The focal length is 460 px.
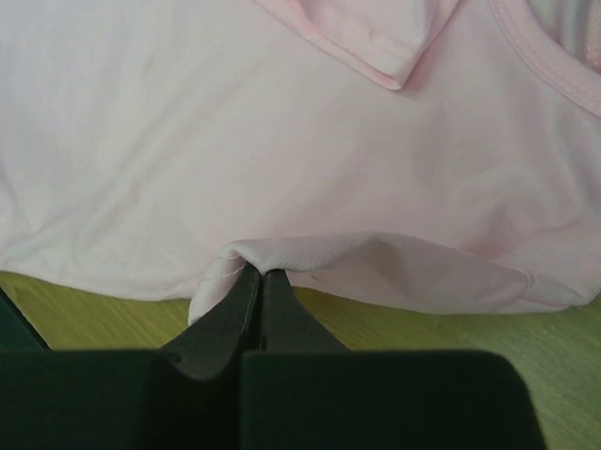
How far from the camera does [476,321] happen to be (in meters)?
0.238

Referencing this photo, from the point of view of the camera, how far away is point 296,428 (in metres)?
0.031

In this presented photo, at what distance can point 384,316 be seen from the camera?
26.0 centimetres

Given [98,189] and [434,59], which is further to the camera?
[98,189]

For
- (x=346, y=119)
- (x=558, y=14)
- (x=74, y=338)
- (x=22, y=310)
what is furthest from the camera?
(x=22, y=310)

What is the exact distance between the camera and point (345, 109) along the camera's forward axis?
25.6 centimetres

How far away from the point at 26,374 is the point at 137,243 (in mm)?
322

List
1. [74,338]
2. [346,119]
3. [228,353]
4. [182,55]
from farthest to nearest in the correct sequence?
1. [74,338]
2. [182,55]
3. [346,119]
4. [228,353]

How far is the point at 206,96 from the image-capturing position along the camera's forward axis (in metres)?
0.297

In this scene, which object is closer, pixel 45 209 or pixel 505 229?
pixel 505 229

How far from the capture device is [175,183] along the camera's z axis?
316 mm

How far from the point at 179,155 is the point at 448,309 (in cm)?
19.7

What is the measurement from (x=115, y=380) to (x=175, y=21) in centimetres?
31.3

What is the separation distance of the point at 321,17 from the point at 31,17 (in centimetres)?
26.1

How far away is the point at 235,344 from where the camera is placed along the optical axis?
8.2cm

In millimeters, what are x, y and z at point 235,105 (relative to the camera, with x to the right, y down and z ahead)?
(-41, -76, 288)

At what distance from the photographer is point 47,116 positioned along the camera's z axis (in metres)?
0.368

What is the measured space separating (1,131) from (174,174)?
0.205m

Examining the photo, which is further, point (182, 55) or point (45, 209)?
point (45, 209)

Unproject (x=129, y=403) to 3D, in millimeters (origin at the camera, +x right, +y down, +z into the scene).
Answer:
(-12, 13, 33)

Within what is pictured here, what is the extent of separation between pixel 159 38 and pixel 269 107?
101 millimetres

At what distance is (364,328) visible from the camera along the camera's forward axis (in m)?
0.266

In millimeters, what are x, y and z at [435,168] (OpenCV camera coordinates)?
(69, -29, 238)
